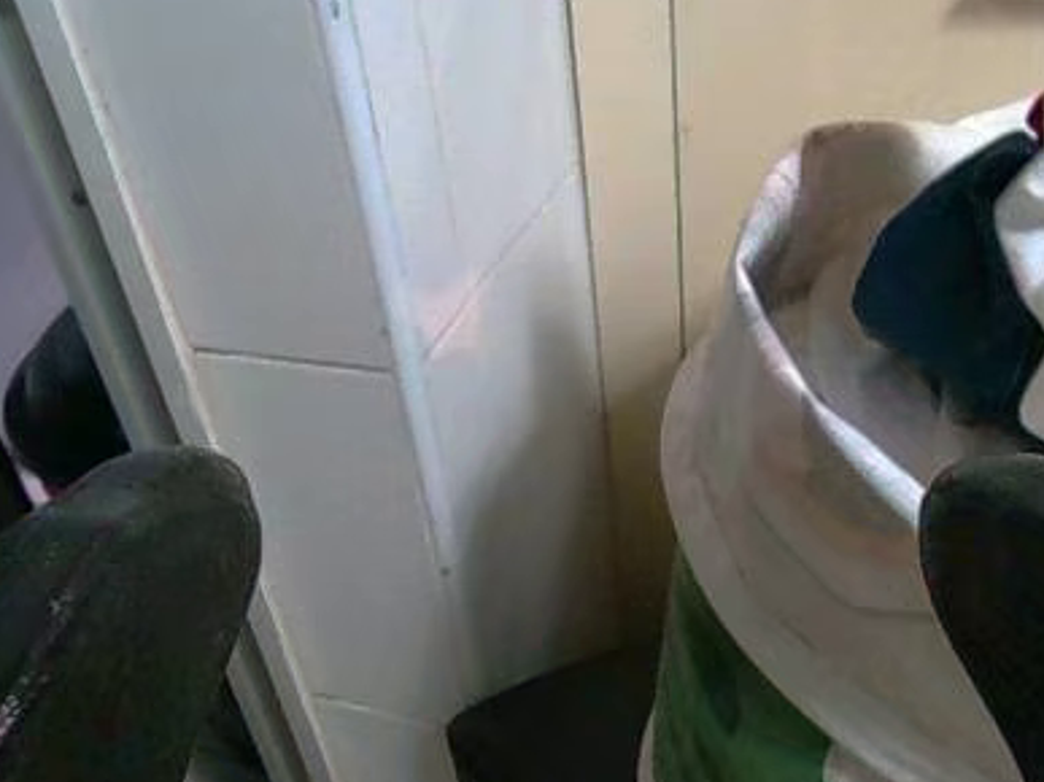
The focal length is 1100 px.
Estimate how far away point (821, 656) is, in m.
0.35
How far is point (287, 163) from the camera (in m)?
0.48
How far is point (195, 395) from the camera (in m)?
0.60
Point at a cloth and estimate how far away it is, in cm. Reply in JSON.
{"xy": [934, 297], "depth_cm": 38.6}
